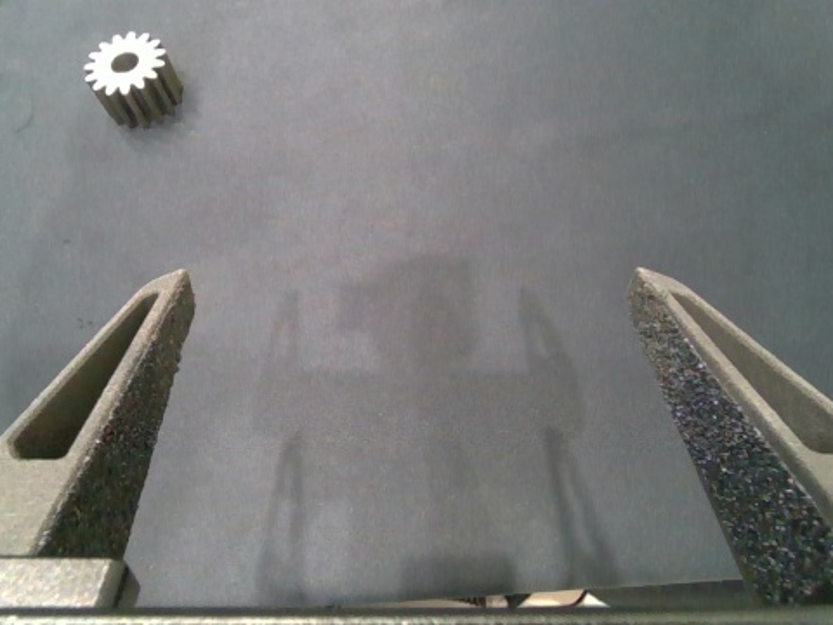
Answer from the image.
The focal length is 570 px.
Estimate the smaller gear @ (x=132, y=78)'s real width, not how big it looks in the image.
3.9 cm or so.
